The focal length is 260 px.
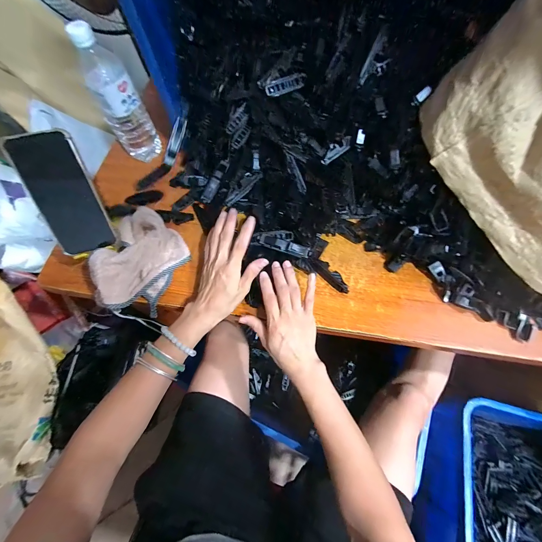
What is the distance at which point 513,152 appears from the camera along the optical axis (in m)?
0.30

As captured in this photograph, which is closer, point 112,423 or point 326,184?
point 112,423

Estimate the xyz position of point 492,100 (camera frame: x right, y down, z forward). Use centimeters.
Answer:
(25.7, -19.8, 30.6)

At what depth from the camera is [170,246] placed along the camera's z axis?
443 mm

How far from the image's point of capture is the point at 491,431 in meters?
0.72

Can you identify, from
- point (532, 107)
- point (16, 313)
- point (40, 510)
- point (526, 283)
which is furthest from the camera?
point (16, 313)

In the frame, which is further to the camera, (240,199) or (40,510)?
(240,199)

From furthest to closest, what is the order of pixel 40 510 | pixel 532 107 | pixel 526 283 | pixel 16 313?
pixel 16 313
pixel 526 283
pixel 532 107
pixel 40 510

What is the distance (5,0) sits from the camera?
0.71 metres

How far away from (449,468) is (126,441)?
76.5 cm

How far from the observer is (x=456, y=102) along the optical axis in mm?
331

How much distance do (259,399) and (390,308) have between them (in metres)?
0.60

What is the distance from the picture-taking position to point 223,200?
0.45 meters

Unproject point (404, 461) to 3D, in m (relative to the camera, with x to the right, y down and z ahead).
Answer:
(0.233, 0.335, 0.462)

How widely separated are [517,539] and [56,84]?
183.3 cm

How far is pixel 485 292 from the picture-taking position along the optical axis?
0.38 meters

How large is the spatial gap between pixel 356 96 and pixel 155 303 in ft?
1.47

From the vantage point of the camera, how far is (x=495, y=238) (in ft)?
1.11

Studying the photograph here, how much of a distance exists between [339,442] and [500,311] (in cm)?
29.2

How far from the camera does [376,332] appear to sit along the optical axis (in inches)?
15.09

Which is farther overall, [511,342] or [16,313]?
[16,313]

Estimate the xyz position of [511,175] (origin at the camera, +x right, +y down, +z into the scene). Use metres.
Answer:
(0.277, -0.110, 0.303)

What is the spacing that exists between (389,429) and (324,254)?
349mm
